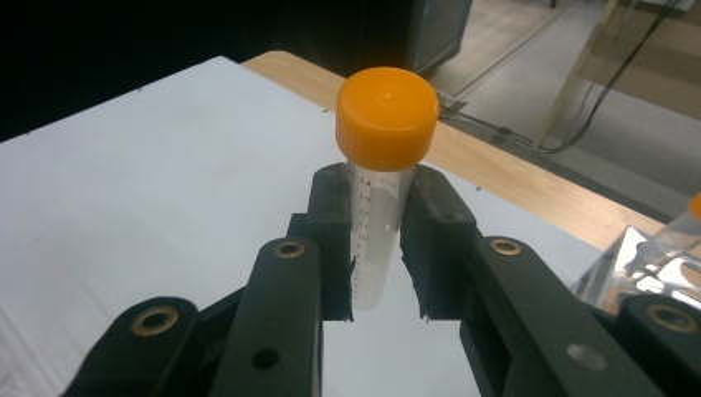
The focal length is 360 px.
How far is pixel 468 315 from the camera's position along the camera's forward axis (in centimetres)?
7.8

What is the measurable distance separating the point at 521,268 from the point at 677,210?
1738 mm

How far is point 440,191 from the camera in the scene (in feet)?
0.274

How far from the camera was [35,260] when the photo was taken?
27.6cm

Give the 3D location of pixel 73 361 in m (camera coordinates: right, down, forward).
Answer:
(-0.177, 0.104, 0.228)

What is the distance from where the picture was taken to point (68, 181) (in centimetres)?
33.3

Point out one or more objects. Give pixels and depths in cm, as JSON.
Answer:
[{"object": "orange cap", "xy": [386, 105], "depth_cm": 6.2}]

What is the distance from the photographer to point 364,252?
0.099 metres

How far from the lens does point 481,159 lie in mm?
416

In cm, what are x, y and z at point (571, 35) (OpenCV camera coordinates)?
(151.4, -111.7, 244.2)

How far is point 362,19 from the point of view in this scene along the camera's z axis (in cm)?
135.2

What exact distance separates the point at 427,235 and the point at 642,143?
203.0 cm

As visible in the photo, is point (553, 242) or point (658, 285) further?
point (553, 242)

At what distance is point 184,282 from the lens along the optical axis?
10.63 inches

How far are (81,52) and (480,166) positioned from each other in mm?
817

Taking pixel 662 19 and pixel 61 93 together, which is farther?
pixel 662 19

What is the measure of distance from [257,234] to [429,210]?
0.812 feet

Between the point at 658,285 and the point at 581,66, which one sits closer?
the point at 658,285
